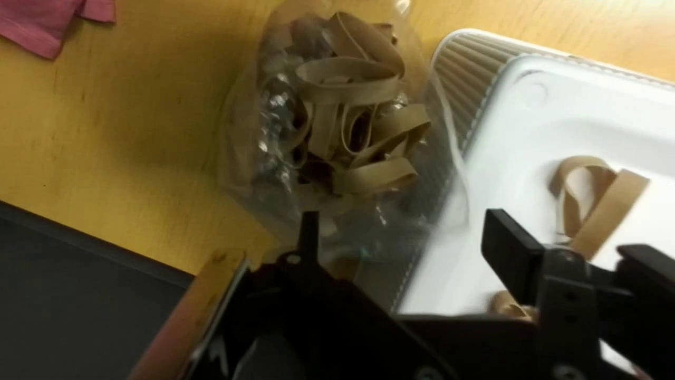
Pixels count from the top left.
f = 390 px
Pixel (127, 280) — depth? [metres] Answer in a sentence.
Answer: The distance from the camera to pixel (127, 280) is 0.471 metres.
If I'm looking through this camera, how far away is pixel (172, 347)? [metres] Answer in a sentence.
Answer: Pixel (172, 347) is at a depth of 0.083 metres.
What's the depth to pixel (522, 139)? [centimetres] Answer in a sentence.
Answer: The camera sees pixel (522, 139) at a depth of 20.5 centimetres.
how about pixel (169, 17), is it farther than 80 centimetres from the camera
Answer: no
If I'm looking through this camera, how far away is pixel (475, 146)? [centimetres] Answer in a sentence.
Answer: The range from the camera to pixel (475, 146) is 20.8 centimetres.
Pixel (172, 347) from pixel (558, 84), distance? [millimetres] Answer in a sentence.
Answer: The real-world distance between pixel (172, 347) and pixel (558, 84) is approximately 202 millimetres.
